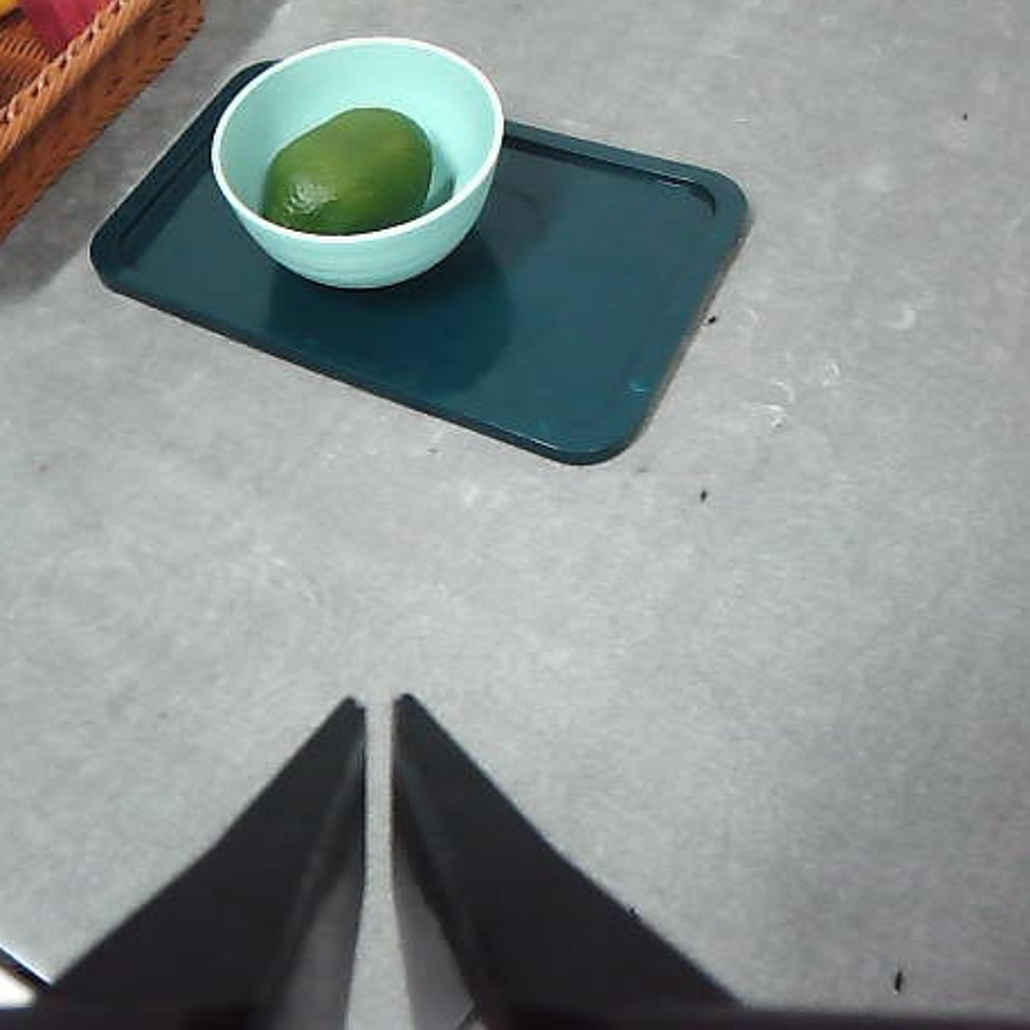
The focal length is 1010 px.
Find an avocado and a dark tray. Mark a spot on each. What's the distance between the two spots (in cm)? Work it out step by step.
Avocado: pixel (351, 176), depth ≈ 41.1 cm
Dark tray: pixel (543, 338), depth ≈ 41.9 cm
Difference across the image ≈ 10.2 cm
Depth difference = 41.9 − 41.1 = 0.8 cm
Distance = √(difference across the image² + depth difference²) = √(10.2² + 0.8²) = 10.2 cm
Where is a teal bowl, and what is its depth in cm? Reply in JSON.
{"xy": [417, 79], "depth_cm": 43.4}
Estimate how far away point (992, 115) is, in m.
0.458
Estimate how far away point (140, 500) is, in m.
0.405
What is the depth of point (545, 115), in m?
0.494
